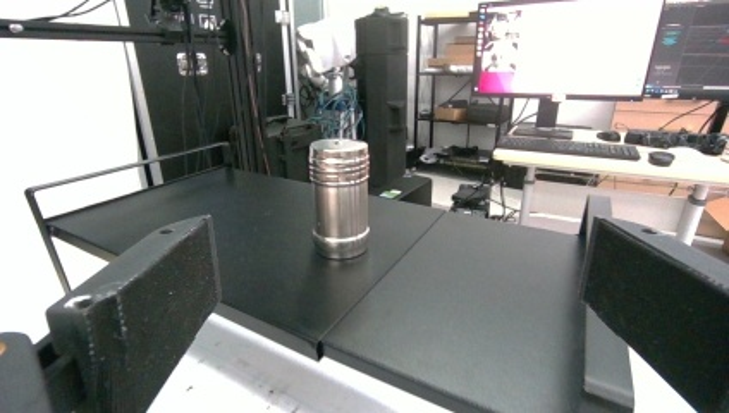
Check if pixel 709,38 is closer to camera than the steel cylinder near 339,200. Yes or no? No
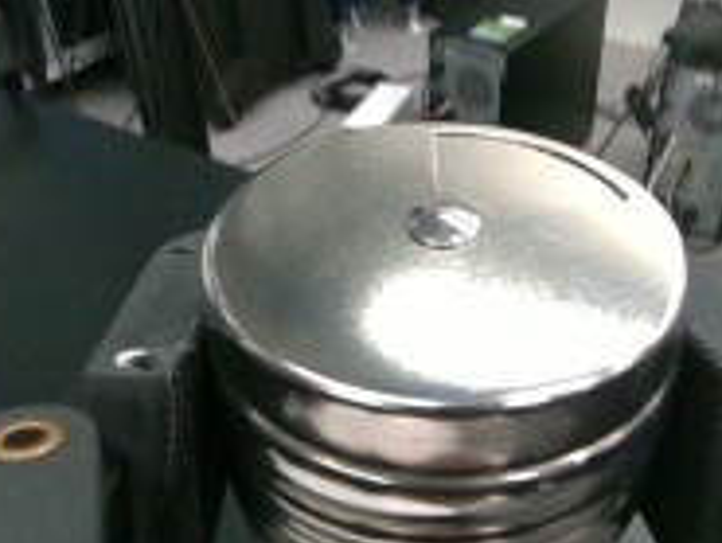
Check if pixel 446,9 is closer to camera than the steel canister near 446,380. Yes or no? No
